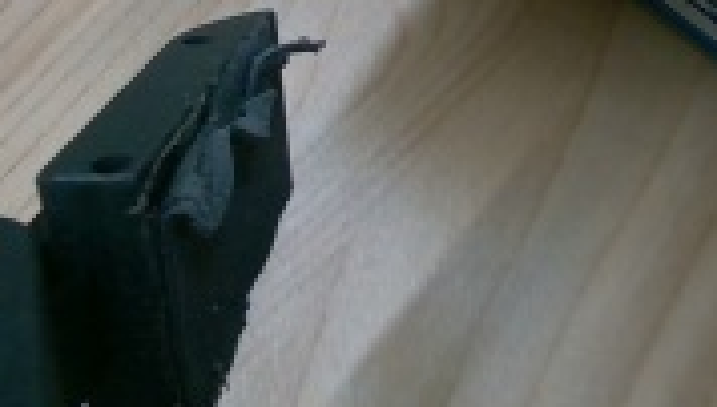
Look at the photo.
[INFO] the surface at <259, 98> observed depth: 9.3cm
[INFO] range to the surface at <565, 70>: 13.6cm
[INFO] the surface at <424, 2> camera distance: 14.6cm
